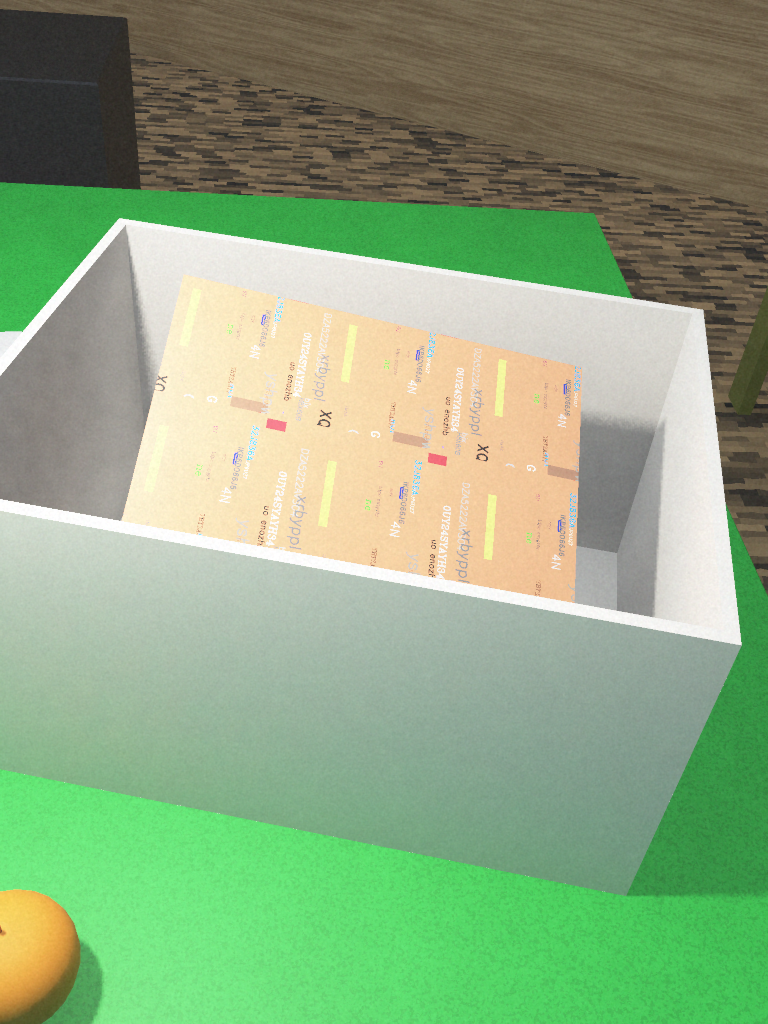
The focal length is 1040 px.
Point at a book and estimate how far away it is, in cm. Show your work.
Position in the image: (361, 443)
Endpoints: (153, 397), (578, 475)
Size in pixels = √((578 - 153)² + (475 - 397)²) = 432 px
Actual size ≈ 24.0 cm
Distance = focal length × actual size / size in pixels = 1040 × 24.0 / 432 = 57.8 cm
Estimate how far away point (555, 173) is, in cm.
322.2
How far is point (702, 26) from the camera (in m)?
2.923
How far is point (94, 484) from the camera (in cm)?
73.6
